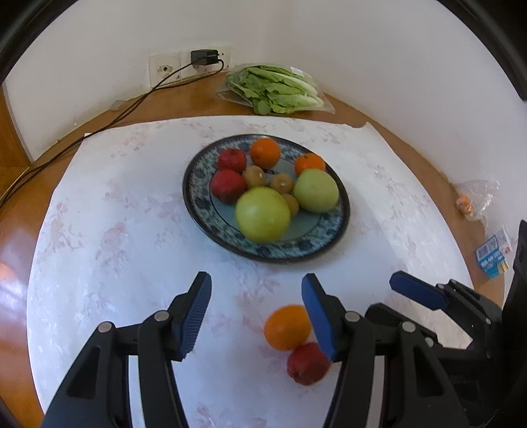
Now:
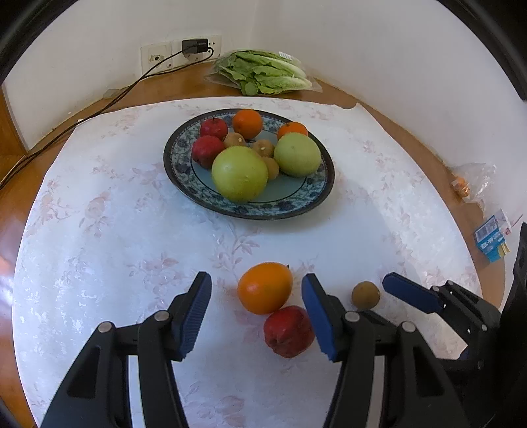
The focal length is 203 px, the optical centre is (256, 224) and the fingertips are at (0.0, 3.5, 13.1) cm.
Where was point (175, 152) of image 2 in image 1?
[194, 185]
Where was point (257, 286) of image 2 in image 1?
[284, 329]
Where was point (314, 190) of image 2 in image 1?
[331, 227]
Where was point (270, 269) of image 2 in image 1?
[294, 312]
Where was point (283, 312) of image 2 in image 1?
[304, 348]
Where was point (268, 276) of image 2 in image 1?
[293, 319]
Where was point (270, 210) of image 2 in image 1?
[291, 251]
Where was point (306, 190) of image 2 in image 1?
[323, 227]
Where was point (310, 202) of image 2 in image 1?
[328, 241]
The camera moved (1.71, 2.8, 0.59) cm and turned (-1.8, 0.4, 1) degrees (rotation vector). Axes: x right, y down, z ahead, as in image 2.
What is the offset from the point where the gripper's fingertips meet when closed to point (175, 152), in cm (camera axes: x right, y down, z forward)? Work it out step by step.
Same point in image 1: (194, 185)
Lens distortion: too large to triangulate
Depth ≈ 18.3 cm
Right of the camera ≈ -8.0 cm
Down from the camera ≈ -7.2 cm
Offset = (right, down, depth) − fingertips = (-8.0, -7.2, 18.3) − (0.0, 3.5, 13.1) = (-8.0, -10.7, 5.2) cm
Would closing now pinch that exact spot? no
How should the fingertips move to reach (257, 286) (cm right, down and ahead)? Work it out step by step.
Same point in image 1: (284, 329)
Lens distortion: too large to triangulate
Depth ≈ 11.4 cm
Right of the camera = (x − centre x) × depth ÷ focal length = (257 − 256) × 11.4 ÷ 203 = 0.1 cm
Down from the camera = (y − centre y) × depth ÷ focal length = (286 − 224) × 11.4 ÷ 203 = 3.5 cm
Offset = (right, down, depth) − fingertips = (0.1, 3.5, 11.4) − (0.0, 3.5, 13.1) = (0.1, 0.0, -1.7) cm
Would closing now pinch that exact spot? yes
